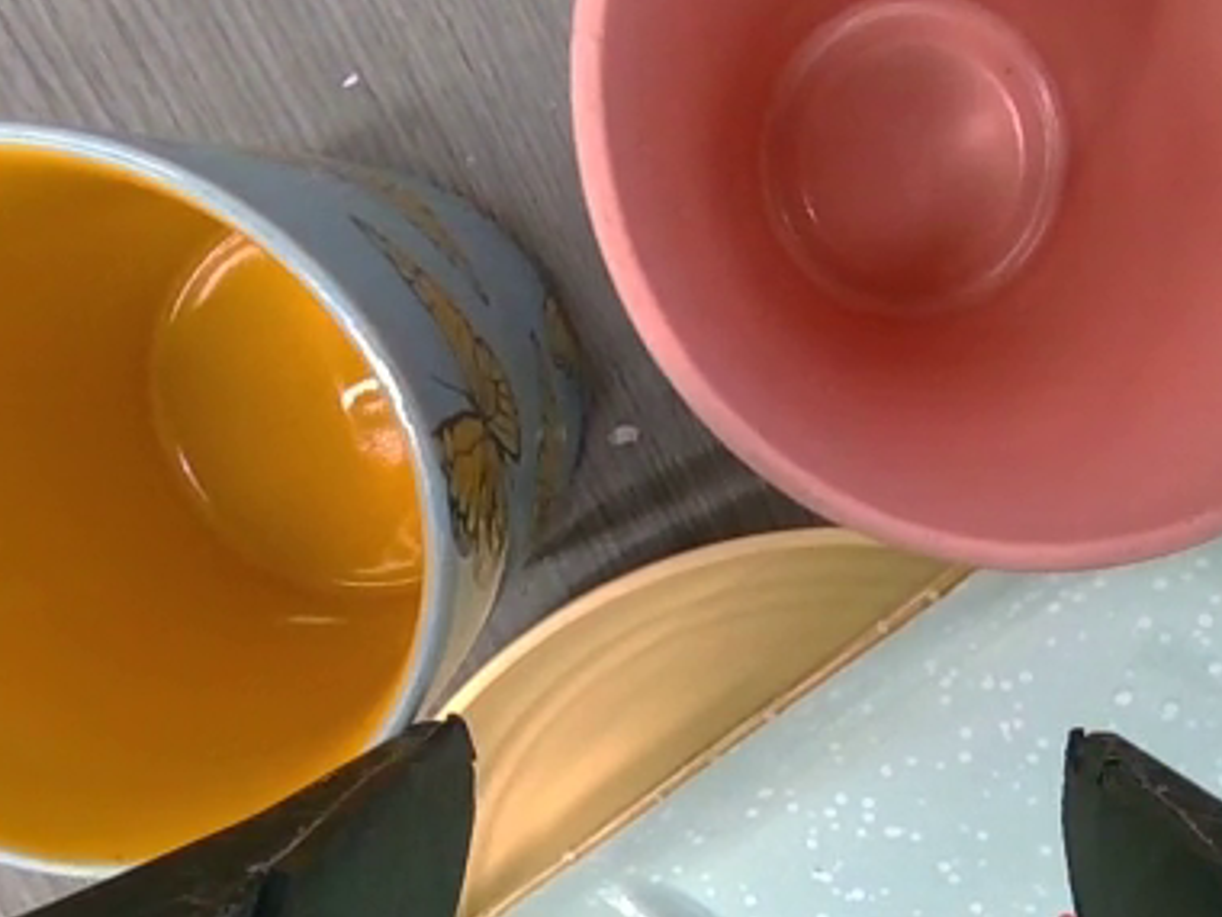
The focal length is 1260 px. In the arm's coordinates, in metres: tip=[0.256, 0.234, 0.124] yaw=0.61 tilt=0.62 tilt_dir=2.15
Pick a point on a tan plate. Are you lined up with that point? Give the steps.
Tan plate: pixel (651, 670)
Going straight down, the gripper lands at: (754, 588)
Offset right in the image ≈ -0.020 m
Offset up in the image ≈ -0.019 m
Image right, in the arm's axes = (cos(yaw), sin(yaw)) = (cos(0.61), sin(0.61)) = (0.820, 0.573)
Image up, in the arm's axes = (-sin(yaw), cos(yaw)) = (-0.573, 0.820)
Move = offset right · image right + offset up · image up = -0.020 · (0.820, 0.573) + (-0.019) · (-0.573, 0.820) = (-0.006, -0.027) m
New position = tip + move = (0.256, 0.234) + (-0.006, -0.027) = (0.250, 0.207) m
Length of the move = √((-0.006)² + (-0.027)²) = 0.028 m
Lined up (within 0.02 m)? 0.028 ≥ 0.02, so no
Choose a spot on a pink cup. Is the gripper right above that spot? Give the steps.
Pink cup: pixel (1056, 188)
Going straight down, the gripper lands at: (754, 588)
Offset right in the image ≈ 0.056 m
Offset up in the image ≈ 0.072 m
Image right, in the arm's axes = (cos(yaw), sin(yaw)) = (cos(0.61), sin(0.61)) = (0.820, 0.573)
Image up, in the arm's axes = (-sin(yaw), cos(yaw)) = (-0.573, 0.820)
Move = offset right · image right + offset up · image up = 0.056 · (0.820, 0.573) + 0.072 · (-0.573, 0.820) = (0.005, 0.091) m
New position = tip + move = (0.256, 0.234) + (0.005, 0.091) = (0.261, 0.325) m
Length of the move = √(0.005² + 0.091²) = 0.091 m
Lined up (within 0.02 m)? 0.091 ≥ 0.02, so no
